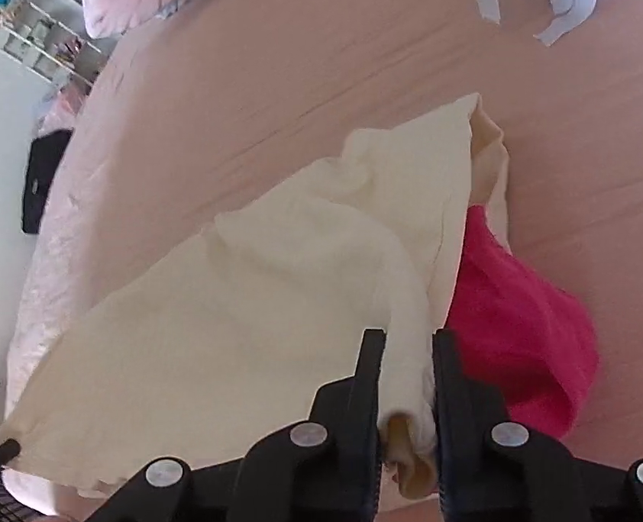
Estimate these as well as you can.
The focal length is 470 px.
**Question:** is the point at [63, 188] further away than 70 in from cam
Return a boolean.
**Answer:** false

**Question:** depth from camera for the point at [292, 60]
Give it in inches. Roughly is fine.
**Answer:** Estimated at 18 in.

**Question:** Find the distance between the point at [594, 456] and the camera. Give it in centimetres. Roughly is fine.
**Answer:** It's about 16 cm away.

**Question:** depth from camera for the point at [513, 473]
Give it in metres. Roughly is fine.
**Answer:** Roughly 0.07 m from the viewpoint.

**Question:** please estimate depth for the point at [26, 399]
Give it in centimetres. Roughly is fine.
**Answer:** That's 43 cm.

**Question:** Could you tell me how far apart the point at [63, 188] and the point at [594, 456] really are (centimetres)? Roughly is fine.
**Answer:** ~117 cm

